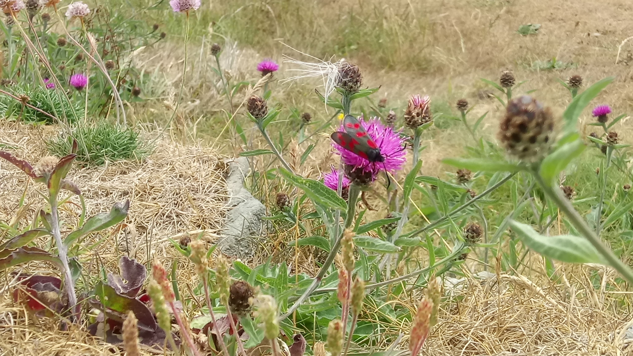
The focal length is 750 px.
| farther from camera (the green stem at (332,251) vs the grey stone) | The grey stone |
| the green stem at (332,251) ↔ the spot at (174,181) distance | 0.275 m |
| the spot at (354,170) range from camera | 0.391 m |
| d(the fuzzy flower bud at (526,128), the grey stone at (240,214)) | 0.372 m |
| more distant: the pink scabious flower at (382,144) or the fuzzy flower bud at (526,128) | The pink scabious flower |
| camera range to the spot at (150,181) | 0.624 m |
| farther target (the green leaf at (557,245), the lance-shaped leaf at (100,221)) | The lance-shaped leaf |
